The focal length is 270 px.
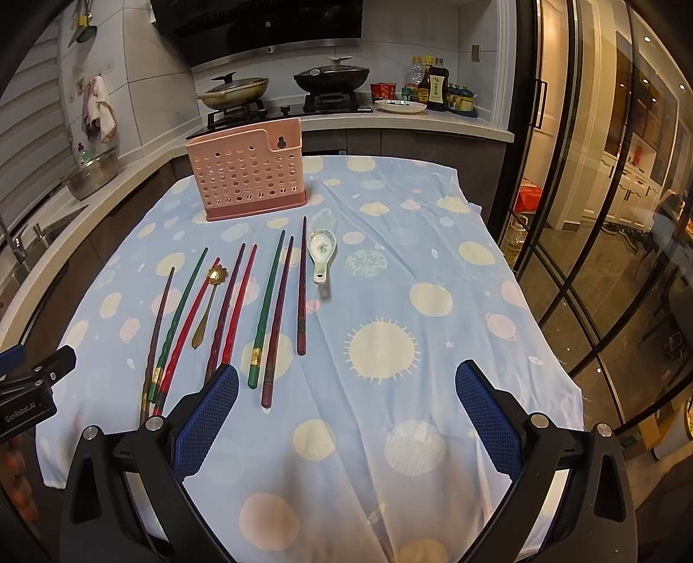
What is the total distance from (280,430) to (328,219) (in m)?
0.304

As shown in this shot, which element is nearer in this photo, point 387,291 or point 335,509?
point 335,509

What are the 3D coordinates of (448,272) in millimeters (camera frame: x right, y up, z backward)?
(124, 24, -315)

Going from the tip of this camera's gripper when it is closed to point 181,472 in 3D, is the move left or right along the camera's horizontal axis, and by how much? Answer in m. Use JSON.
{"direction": "left", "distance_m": 0.051}

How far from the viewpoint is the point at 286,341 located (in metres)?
0.251

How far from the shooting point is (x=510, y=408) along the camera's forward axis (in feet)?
0.237

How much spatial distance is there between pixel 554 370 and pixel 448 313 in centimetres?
13.9

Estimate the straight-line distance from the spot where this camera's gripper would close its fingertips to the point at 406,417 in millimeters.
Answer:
105

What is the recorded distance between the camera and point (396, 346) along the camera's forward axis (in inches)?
9.67

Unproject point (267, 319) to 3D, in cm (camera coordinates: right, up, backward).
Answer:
(-8.3, -2.9, -27.0)

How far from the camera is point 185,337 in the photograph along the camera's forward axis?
0.827 feet

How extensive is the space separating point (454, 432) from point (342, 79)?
3.677 ft

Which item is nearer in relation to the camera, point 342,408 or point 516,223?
point 342,408

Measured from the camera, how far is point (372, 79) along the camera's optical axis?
42.00 inches

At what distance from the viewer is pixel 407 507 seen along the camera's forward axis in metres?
0.145

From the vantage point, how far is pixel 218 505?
0.140 m

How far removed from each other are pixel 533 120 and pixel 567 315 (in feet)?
3.602

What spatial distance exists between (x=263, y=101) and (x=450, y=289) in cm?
142.7

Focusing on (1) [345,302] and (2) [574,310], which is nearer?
(1) [345,302]

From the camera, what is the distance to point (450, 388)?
21.3 cm

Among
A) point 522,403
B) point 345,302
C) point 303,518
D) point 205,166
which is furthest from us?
point 205,166

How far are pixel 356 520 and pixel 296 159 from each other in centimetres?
44.9

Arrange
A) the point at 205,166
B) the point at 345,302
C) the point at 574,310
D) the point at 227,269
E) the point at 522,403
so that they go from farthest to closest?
the point at 574,310 > the point at 205,166 > the point at 227,269 > the point at 345,302 > the point at 522,403

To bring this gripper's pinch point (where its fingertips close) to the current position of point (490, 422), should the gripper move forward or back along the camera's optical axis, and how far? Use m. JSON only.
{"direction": "back", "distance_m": 0.052}

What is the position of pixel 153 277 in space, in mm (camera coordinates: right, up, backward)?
(-288, 21, -321)

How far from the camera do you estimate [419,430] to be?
0.189 metres

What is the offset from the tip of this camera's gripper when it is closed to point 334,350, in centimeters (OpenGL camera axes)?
(-1.4, -1.8, -11.5)
